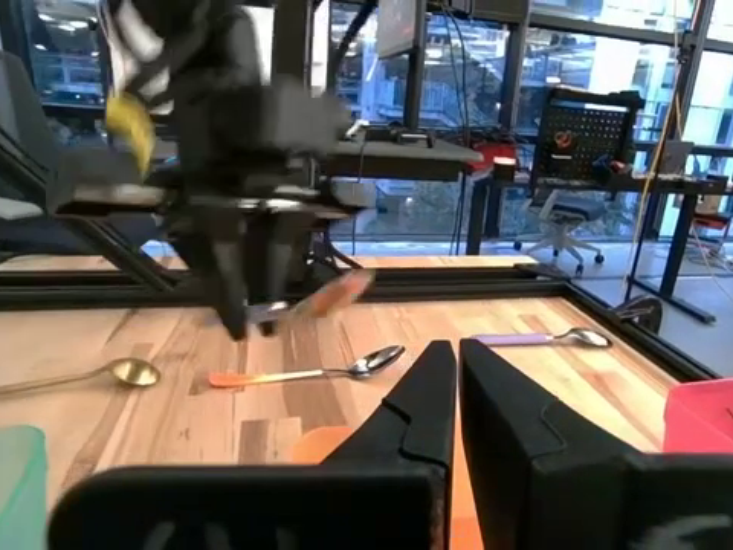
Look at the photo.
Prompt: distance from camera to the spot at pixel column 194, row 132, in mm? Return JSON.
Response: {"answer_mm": 283}

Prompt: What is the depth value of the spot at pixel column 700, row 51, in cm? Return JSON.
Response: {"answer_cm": 382.9}

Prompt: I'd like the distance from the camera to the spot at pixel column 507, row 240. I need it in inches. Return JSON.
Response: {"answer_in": 143.0}

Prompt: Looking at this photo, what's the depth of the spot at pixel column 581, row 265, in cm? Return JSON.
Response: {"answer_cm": 357.0}

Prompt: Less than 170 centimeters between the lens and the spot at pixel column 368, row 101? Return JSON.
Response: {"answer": false}

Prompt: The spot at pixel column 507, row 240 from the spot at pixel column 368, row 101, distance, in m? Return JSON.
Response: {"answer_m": 1.419}

